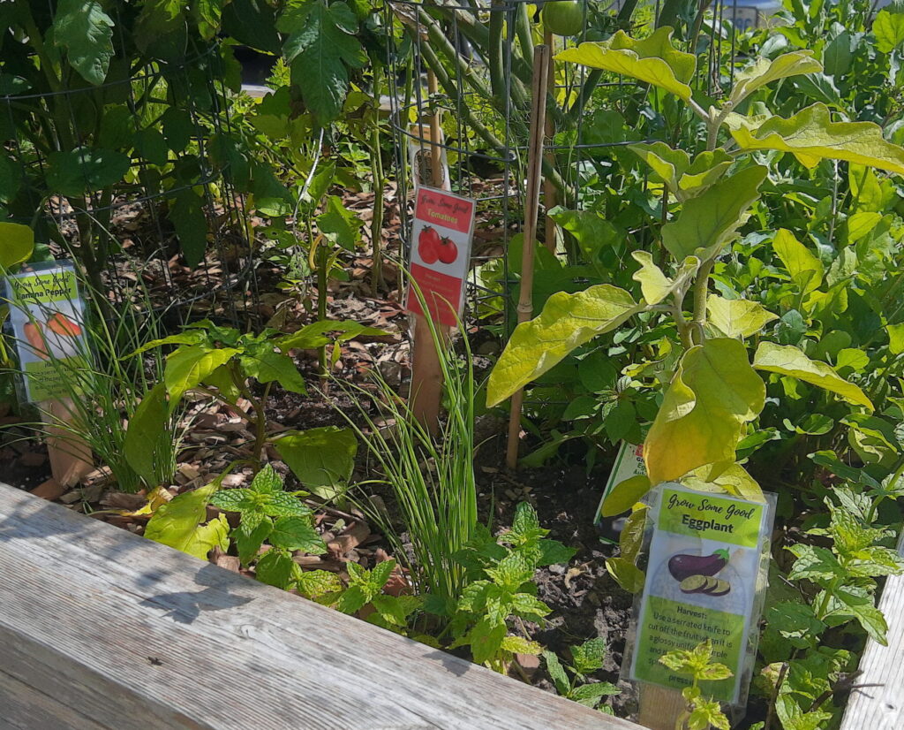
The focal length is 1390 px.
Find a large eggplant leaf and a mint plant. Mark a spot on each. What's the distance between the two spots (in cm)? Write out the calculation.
Large eggplant leaf: pixel (557, 335), depth ≈ 113.1 cm
Mint plant: pixel (500, 590), depth ≈ 121.0 cm
Difference in the image plane ≈ 22.4 cm
Depth difference = 121.0 - 113.1 = 7.9 cm
Total distance = sqrt(difference in the image plane^2 + depth difference^2) = sqrt(22.4^2 + 7.9^2) = 23.8 cm
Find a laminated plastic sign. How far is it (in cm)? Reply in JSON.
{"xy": [702, 586], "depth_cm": 117.4}
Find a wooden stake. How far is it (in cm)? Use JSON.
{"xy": [531, 224], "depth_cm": 140.3}
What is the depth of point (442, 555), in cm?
130.7
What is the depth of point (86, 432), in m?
1.530
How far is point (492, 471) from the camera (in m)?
1.582
